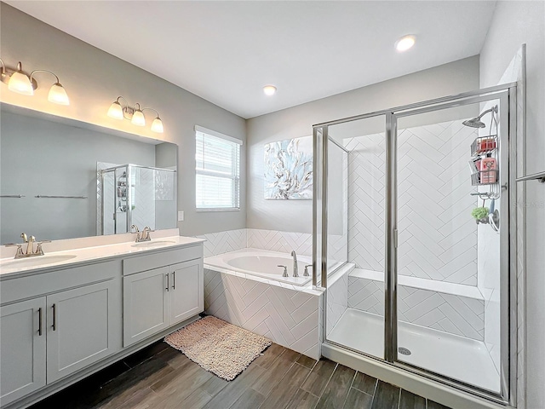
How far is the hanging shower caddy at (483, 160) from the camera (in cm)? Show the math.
Edges: (483, 136), (484, 185)
Real span: about 33.5 cm
Span in the image = sqrt((484 - 483)^2 + (185 - 136)^2) = 49 px
Focal length: about 230 px
Distance = focal length * real span / span in the image = 230 * 33.5 / 49 = 157.2 cm
